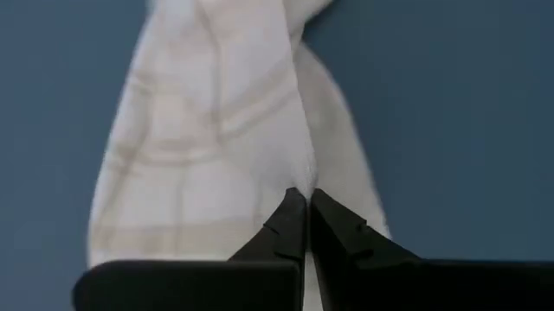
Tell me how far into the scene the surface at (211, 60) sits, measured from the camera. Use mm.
223 millimeters
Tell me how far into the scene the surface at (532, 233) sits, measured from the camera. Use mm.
239 millimeters
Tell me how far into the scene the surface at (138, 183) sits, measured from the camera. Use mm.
233 millimeters
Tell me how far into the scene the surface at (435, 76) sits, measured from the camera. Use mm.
251 millimeters
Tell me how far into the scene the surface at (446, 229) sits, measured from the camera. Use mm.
238 millimeters
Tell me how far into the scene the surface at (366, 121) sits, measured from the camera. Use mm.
245 millimeters
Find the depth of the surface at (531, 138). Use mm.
247 millimeters
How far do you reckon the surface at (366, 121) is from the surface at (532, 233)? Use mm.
173 millimeters
